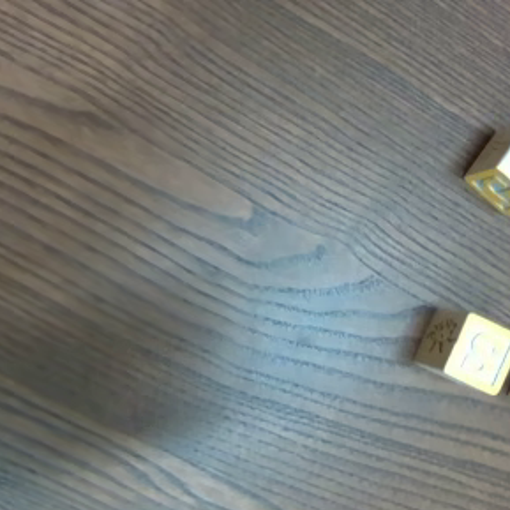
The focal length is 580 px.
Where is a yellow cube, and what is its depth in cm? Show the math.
Pixel: (470, 346)
Opposite edges: (455, 380), (482, 318)
Apparent span = sqrt((482 - 455)^2 + (380 - 318)^2) = 68 px
Physical span ≈ 3.1 cm
Depth = focal length * physical span / apparent span = 580 * 3.1 / 68 = 26.4 cm
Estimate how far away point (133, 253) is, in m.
0.262
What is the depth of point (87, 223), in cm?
25.7
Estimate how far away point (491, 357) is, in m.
0.263
